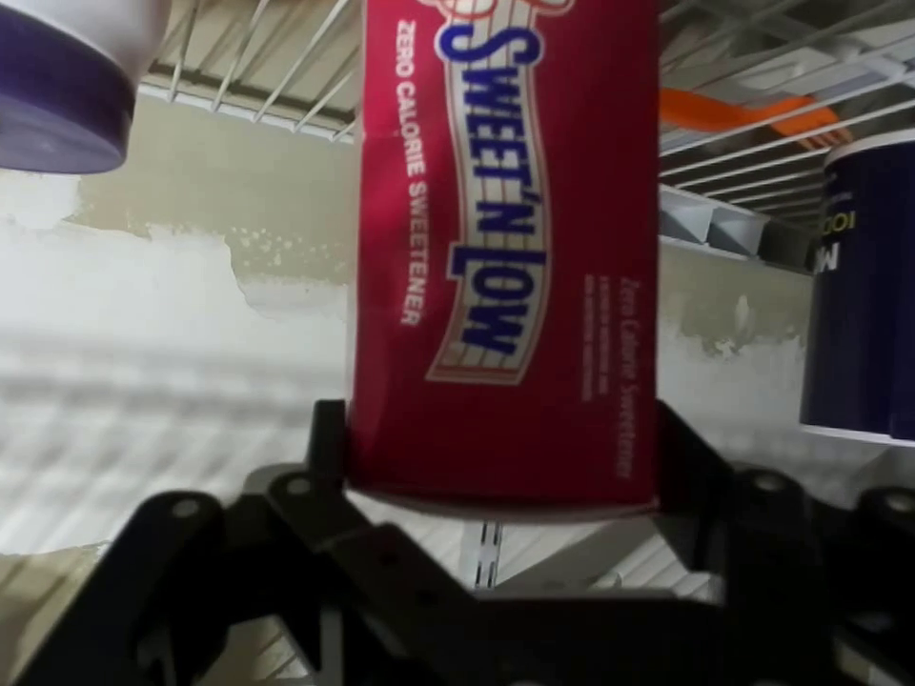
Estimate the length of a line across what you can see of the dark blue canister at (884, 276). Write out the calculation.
Actual span ≈ 13.5 cm
Opposite edges: (884, 134), (884, 440)
Span in pixels = 440 − 134 = 306 px
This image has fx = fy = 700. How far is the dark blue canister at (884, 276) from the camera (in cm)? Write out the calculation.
Distance = focal length × actual span / span in pixels = 700 × 13.5 / 306 = 30.9 cm
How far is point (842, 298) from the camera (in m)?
0.320
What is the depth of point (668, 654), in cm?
8.5
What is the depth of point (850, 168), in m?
0.322
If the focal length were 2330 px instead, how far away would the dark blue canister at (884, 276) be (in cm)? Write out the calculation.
Distance = focal length × actual span / span in pixels = 2330 × 13.5 / 306 = 102.8 cm
